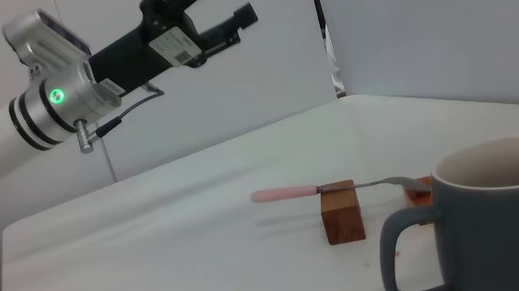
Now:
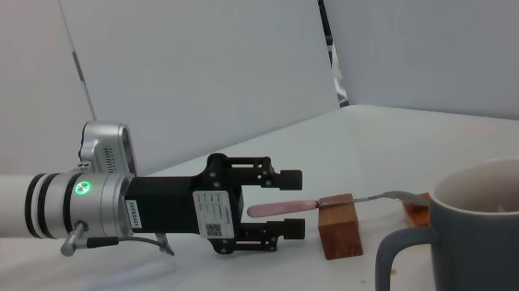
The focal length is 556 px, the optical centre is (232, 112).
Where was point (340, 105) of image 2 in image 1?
[337, 96]
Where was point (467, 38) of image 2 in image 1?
[462, 23]
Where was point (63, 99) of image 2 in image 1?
hidden
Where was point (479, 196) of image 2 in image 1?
[480, 173]
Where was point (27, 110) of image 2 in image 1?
hidden
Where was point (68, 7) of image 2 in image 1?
[63, 6]
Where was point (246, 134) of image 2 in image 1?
[245, 128]
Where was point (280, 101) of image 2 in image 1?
[278, 94]
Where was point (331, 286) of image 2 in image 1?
[336, 270]
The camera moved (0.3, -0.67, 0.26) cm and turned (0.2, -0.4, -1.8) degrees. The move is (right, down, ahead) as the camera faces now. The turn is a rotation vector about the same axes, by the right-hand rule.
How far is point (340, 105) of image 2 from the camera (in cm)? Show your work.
Same point in image 1: (337, 96)
Lens distortion: small
Without the rotation = (337, 96) rotated by (-0.2, 0.4, 1.8) degrees = (341, 101)
Disparity in y = 101 - 105 = -4 px, too small to triangulate
Depth ≈ 99.9 cm
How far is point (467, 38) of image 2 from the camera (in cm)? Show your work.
Same point in image 1: (462, 23)
Lens distortion: small
Without the rotation = (462, 23) rotated by (-0.2, 0.4, 1.8) degrees = (469, 32)
Disparity in y = 32 - 38 = -6 px, too small to triangulate
Depth ≈ 70.2 cm
